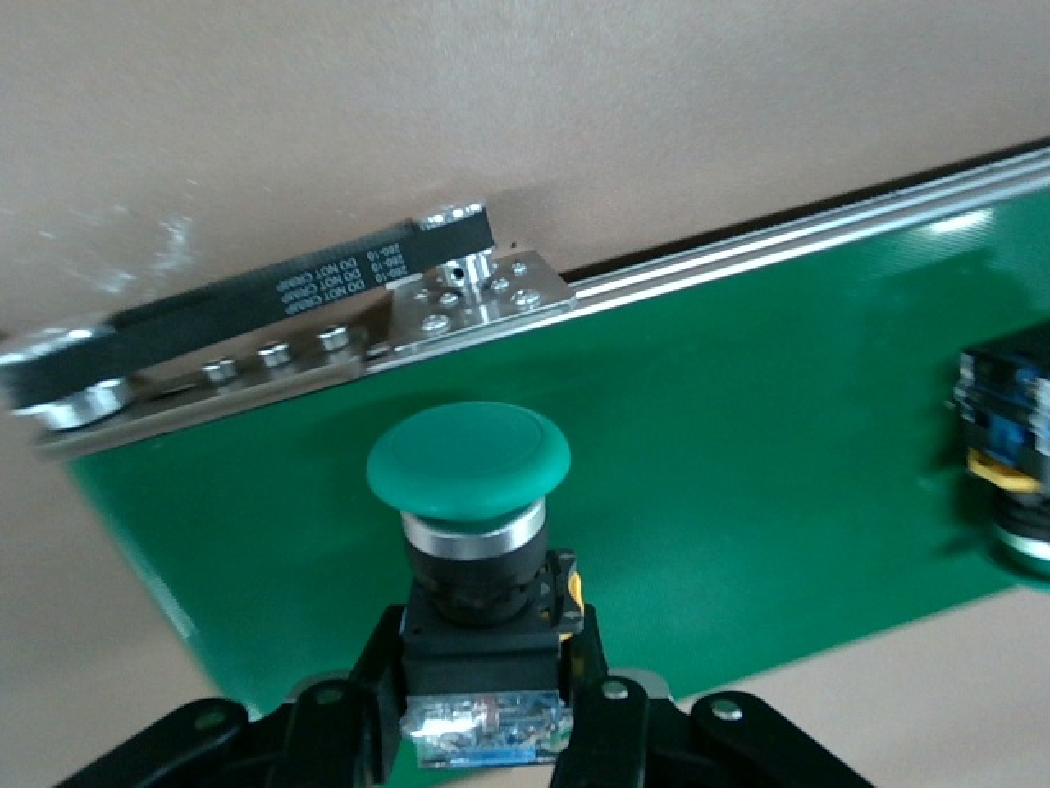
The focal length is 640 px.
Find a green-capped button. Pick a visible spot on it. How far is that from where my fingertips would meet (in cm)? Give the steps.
Where the fingertips would meet: at (490, 641), depth ≈ 16.4 cm
Green-capped button: at (465, 460), depth ≈ 12.2 cm
Ahead = object depth − fingertip depth = 12.2 − 16.4 = -4.2 cm
Right of the fingertips ≈ -0.2 cm
Down from the fingertips ≈ -5.1 cm
Total distance = √(ahead² + right² + down²) = √((-4.2)² + (-0.2)² + (-5.1)²) = 6.6 cm
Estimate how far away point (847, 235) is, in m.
0.165
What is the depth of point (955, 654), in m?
0.354
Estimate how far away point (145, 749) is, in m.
0.100
